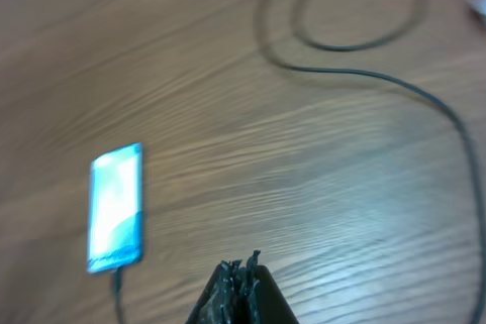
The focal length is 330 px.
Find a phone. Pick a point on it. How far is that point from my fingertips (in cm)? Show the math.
Where the fingertips would meet: pixel (249, 281), depth ≈ 9.5 cm
Phone: pixel (116, 208), depth ≈ 41.7 cm
Forward = object depth - fingertip depth = 41.7 - 9.5 = 32.2 cm
Right of the fingertips ≈ -16.9 cm
Down from the fingertips ≈ 2.6 cm
Distance = √(forward² + right² + down²) = √(32.2² + (-16.9)² + 2.6²) = 36.5 cm
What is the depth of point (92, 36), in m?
0.59
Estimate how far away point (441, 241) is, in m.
0.29
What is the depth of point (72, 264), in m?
0.42
